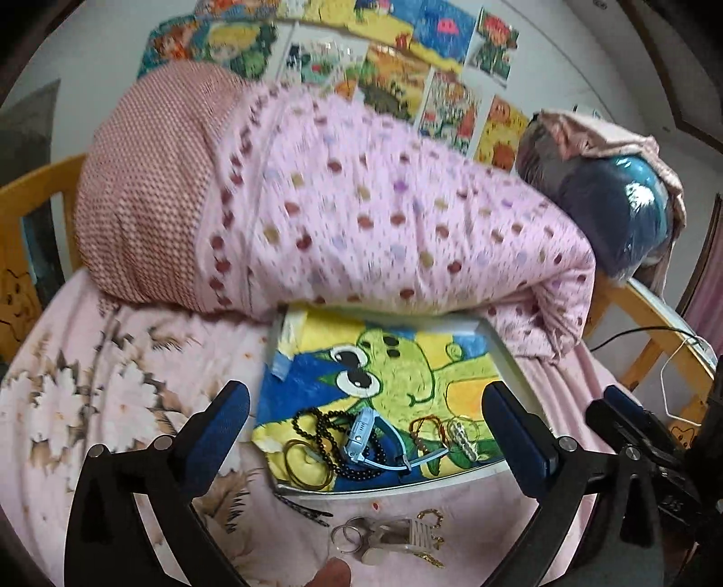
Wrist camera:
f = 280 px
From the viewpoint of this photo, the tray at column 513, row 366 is 0.38 m away.
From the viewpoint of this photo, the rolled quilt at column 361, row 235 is 0.30 m away.
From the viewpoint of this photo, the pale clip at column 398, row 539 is 0.16 m away.
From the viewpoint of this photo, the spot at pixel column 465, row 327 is 0.46 m away.
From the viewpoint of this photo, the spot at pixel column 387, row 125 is 0.39 m away.
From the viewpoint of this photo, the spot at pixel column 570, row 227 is 0.36 m away.
